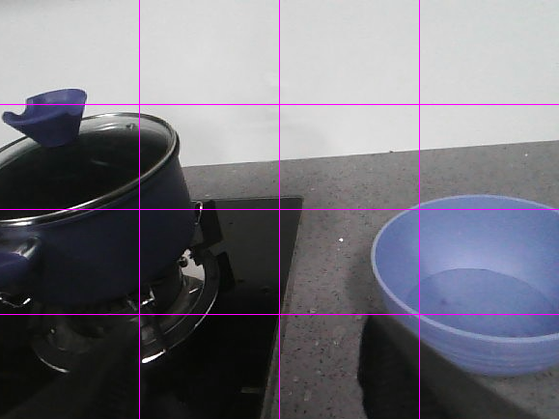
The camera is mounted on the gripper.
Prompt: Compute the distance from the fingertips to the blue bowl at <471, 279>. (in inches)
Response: Around 12.7 inches, I'd say.

